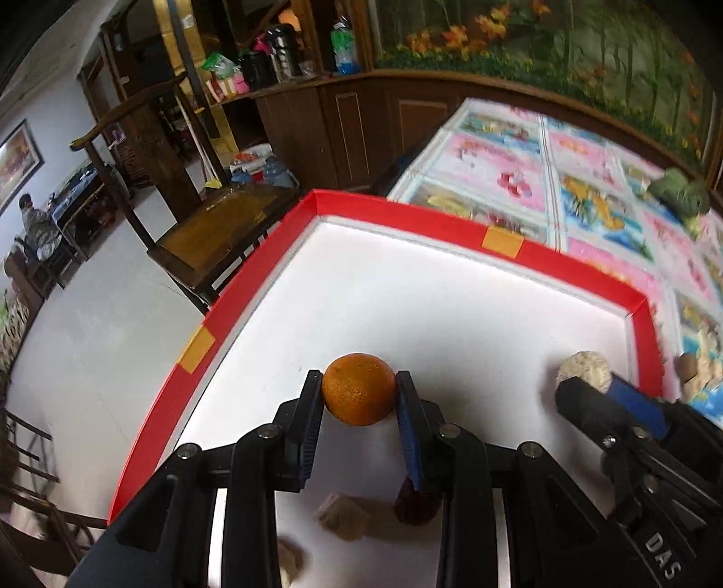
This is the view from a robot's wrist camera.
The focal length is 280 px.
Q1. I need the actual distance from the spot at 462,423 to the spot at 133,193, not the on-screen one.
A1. roughly 4096 millimetres

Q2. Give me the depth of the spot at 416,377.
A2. Depth: 131 millimetres.

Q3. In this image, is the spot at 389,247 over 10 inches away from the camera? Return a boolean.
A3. False

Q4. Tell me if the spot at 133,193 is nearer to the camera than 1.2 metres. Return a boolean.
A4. False

